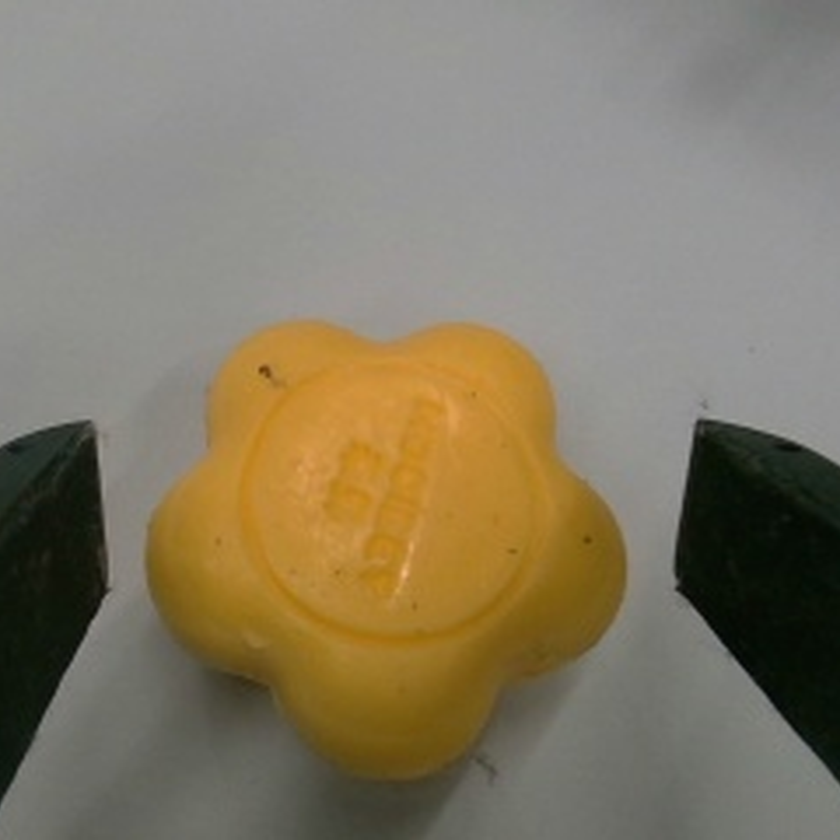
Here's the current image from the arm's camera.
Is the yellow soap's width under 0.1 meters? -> yes
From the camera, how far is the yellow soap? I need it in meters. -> 0.094
